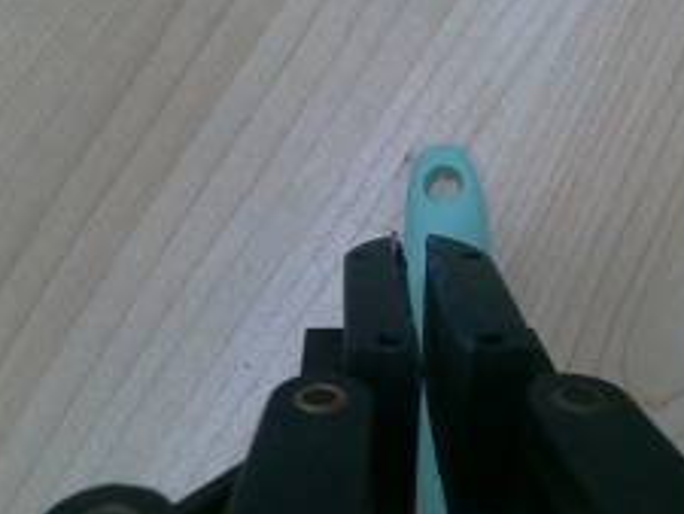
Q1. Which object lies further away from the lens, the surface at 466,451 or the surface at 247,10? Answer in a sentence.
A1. The surface at 247,10 is further.

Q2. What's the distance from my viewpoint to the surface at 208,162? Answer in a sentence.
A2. I'd say 152 millimeters.

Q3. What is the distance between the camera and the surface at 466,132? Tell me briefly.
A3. About 143 millimeters.

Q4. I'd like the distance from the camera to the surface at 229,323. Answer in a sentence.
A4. I'd estimate 147 millimeters.

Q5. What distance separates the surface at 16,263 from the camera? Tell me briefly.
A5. 157 millimeters, roughly.

